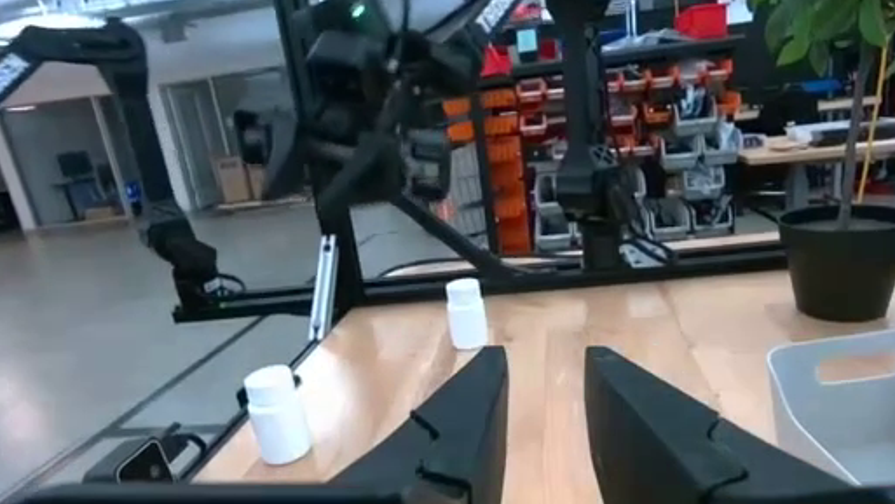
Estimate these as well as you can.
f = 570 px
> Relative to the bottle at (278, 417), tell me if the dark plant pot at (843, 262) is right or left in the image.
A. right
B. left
A
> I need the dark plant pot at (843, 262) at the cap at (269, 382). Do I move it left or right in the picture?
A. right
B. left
B
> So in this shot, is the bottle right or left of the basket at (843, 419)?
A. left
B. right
A
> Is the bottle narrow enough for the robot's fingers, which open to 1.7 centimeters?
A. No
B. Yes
A
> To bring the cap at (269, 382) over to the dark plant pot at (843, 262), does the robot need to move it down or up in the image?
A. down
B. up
B
